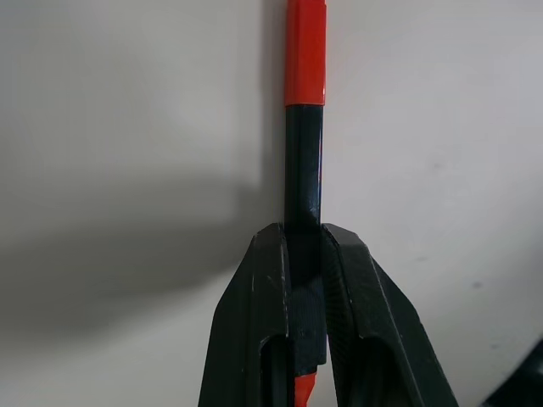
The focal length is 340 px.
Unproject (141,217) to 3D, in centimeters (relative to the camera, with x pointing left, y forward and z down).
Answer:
(3.4, 8.8, 0.3)

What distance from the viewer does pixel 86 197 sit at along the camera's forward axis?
0.081 metres

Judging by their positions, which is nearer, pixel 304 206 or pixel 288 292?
pixel 288 292

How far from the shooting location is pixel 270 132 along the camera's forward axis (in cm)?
9.7

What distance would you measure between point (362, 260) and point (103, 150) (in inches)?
2.61

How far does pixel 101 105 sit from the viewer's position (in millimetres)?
77

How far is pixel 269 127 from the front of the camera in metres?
0.096

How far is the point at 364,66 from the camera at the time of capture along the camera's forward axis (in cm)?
10.2

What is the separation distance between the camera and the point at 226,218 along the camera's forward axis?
0.097 metres

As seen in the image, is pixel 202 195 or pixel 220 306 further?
pixel 202 195

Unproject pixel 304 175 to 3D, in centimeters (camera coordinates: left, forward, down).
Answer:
(-0.9, 9.7, -0.9)

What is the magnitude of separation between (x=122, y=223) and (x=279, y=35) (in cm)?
6.7

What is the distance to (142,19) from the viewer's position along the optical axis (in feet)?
0.254

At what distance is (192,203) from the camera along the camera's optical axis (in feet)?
0.299

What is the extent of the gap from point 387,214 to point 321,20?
6.6 cm

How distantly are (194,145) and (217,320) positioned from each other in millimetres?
45

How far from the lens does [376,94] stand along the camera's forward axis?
10.6cm

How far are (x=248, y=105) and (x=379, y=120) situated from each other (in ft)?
0.147

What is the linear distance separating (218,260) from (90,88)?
0.056m

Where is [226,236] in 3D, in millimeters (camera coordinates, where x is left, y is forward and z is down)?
(13, 99, 9)

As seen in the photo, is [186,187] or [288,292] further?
[186,187]
